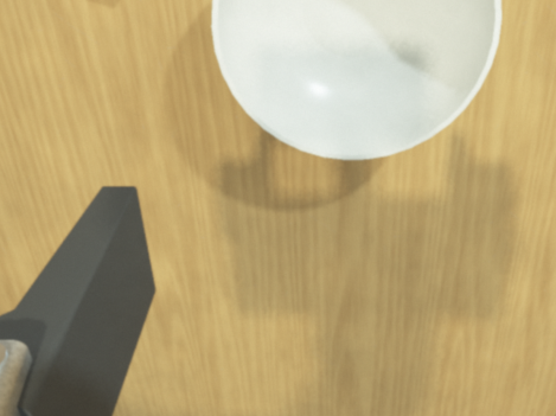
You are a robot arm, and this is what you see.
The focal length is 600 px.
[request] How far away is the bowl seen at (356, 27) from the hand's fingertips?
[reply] approx 11.6 inches
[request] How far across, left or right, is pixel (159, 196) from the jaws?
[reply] 5.3 inches to the left, roughly.
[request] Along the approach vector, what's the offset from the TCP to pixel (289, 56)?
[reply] Pixel (289, 56) is 11.2 inches ahead.
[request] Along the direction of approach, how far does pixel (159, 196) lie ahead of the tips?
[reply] About 11.7 inches along the axis.
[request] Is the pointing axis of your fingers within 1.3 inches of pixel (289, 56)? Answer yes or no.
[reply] no
